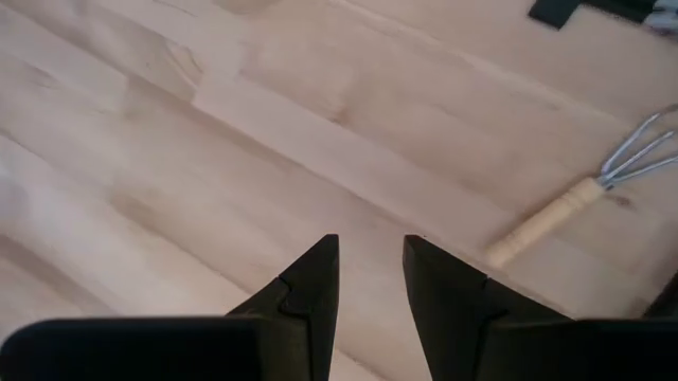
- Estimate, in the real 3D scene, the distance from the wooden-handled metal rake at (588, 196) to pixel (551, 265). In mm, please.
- 60mm.
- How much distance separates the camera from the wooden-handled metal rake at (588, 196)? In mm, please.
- 239mm.
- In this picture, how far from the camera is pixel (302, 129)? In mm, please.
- 305mm.
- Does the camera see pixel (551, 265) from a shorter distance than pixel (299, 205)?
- Yep.
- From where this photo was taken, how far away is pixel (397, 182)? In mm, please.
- 288mm.
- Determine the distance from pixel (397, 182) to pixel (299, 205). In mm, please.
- 92mm.
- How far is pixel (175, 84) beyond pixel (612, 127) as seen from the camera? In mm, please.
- 89mm.
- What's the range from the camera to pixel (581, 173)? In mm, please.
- 252mm.
